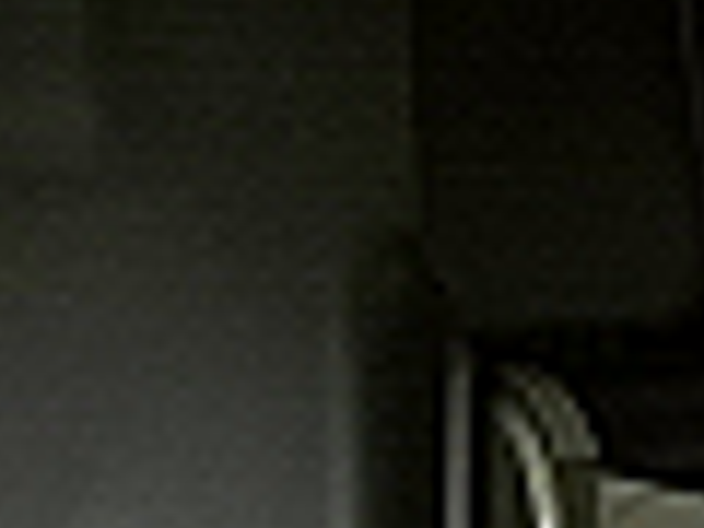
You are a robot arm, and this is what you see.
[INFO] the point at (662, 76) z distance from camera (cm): 56.6
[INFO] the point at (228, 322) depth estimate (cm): 44.3
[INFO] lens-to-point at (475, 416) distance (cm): 42.2
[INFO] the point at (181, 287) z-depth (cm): 44.1
